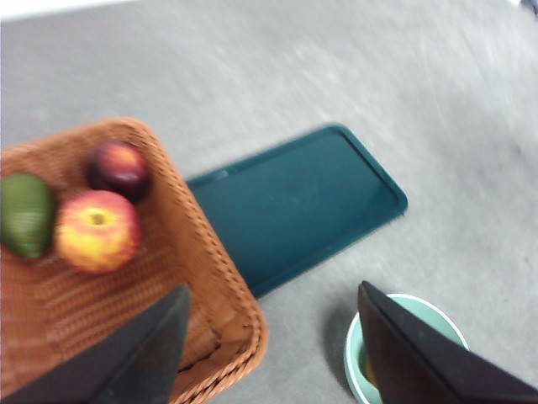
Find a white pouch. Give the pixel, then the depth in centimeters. Can't see any white pouch
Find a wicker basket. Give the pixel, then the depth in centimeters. x=169, y=279, 38.7 cm
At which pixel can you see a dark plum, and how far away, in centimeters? x=120, y=168, 37.3 cm
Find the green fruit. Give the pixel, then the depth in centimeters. x=25, y=215, 34.3 cm
